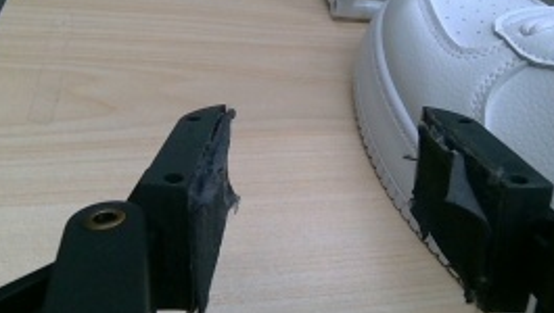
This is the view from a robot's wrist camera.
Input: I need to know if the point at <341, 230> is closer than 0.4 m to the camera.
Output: Yes.
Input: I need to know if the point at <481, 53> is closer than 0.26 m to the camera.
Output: Yes.
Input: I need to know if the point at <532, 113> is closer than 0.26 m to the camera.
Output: Yes.
